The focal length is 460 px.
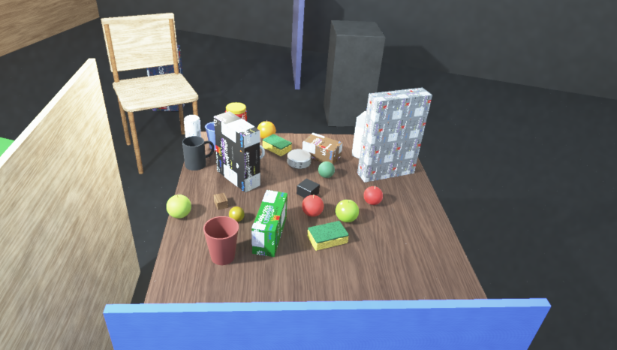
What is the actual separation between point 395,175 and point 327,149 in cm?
25.3

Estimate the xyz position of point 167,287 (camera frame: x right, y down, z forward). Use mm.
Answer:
(-351, 280, 1135)

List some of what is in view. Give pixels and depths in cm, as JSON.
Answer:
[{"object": "ball", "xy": [326, 170], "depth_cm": 153.2}, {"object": "sponge", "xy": [327, 235], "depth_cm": 127.9}, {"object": "box", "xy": [237, 150], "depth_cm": 141.1}]

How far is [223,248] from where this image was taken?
1.162 meters

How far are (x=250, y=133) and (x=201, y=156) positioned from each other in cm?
26.2

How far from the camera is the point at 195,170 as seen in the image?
61.28 inches

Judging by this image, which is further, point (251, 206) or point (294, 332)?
point (251, 206)

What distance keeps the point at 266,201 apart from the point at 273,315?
0.454 meters

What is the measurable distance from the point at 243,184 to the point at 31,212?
0.587m

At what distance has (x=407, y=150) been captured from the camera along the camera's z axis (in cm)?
155.0

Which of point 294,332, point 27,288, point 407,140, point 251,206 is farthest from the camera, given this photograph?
point 407,140

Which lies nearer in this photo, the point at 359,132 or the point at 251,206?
the point at 251,206

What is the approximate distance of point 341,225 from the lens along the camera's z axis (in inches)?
51.85

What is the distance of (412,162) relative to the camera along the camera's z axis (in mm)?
1592

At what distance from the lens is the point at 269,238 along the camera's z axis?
1.205 meters

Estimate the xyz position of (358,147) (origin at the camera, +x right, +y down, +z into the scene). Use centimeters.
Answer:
(18.2, -10.0, 166.4)

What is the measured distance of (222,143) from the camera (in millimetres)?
1465

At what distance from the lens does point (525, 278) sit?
2.326 metres
